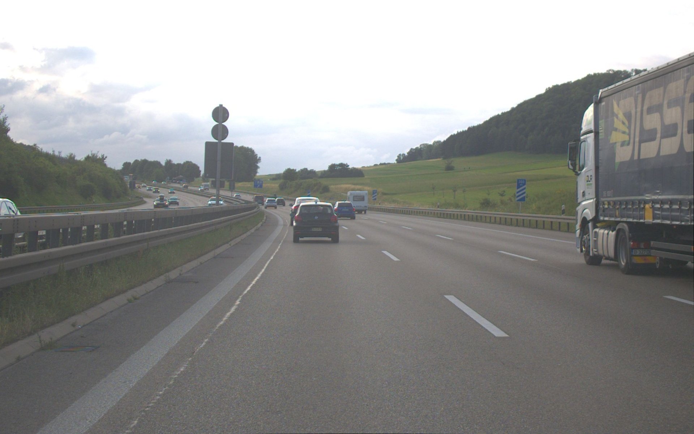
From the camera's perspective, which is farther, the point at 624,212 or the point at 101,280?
the point at 624,212

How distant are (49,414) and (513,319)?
8.50 m

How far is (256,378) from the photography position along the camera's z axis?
35.2 feet

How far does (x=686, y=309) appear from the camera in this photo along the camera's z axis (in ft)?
58.4

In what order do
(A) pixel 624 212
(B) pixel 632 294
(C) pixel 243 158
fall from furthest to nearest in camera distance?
1. (C) pixel 243 158
2. (A) pixel 624 212
3. (B) pixel 632 294

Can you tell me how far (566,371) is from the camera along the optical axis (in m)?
11.3

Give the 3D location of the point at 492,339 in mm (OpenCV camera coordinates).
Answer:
(1657, 1413, 13920)

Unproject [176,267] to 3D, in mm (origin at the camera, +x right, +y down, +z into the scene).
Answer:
(-3287, 1063, 24192)

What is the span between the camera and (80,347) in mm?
12825

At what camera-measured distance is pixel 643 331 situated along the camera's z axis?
14.8 metres

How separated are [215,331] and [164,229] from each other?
45.5ft

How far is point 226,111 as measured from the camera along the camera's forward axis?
178 feet

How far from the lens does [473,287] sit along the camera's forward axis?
22.2 metres

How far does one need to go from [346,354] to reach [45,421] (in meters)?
4.39

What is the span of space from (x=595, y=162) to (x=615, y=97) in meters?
2.24

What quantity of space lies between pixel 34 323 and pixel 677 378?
6.62 m

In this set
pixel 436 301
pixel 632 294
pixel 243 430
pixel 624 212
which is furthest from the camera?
pixel 624 212

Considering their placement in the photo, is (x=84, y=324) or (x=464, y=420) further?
(x=84, y=324)

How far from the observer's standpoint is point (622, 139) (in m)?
27.3

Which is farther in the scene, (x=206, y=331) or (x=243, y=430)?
(x=206, y=331)

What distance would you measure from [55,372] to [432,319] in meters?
6.28

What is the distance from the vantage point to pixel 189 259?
26345 millimetres

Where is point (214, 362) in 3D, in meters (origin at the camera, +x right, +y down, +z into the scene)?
(-1.23, 1.41, 11.73)
